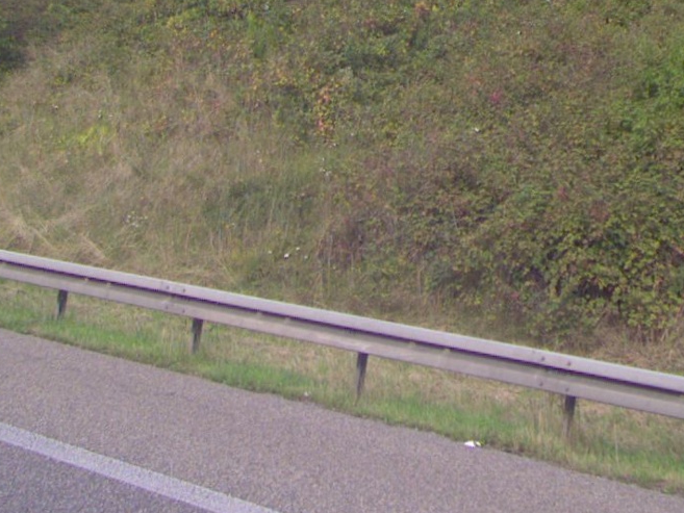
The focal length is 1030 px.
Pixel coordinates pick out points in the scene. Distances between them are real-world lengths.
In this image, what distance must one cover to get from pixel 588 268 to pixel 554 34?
7793mm

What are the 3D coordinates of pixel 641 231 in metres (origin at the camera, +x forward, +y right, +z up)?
(11.85, 3.47, 0.28)

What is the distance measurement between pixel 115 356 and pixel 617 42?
10.9 metres

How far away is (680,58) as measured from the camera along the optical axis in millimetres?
14072

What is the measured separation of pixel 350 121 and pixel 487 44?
3.13 meters

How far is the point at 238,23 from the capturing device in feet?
76.0

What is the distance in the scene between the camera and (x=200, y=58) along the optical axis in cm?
2202

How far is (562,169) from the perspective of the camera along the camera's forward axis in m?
12.9

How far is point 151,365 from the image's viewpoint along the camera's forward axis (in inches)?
378

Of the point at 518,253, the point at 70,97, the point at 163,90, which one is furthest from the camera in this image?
the point at 70,97

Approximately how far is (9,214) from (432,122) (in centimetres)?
733

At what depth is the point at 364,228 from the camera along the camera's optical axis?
14740 mm

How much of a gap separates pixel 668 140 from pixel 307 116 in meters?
7.97

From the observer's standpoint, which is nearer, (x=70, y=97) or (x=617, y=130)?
(x=617, y=130)

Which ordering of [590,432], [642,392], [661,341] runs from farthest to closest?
1. [661,341]
2. [590,432]
3. [642,392]

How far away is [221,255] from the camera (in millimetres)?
15167

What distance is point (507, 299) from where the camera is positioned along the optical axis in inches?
504

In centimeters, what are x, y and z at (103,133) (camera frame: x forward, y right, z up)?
(1952, -452, 225)

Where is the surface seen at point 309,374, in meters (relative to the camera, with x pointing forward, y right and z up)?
(11.81, -0.37, -1.29)

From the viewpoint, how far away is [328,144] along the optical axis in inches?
729

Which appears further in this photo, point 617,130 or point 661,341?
point 617,130

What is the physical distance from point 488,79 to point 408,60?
2.60 metres

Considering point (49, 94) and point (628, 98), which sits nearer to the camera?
point (628, 98)
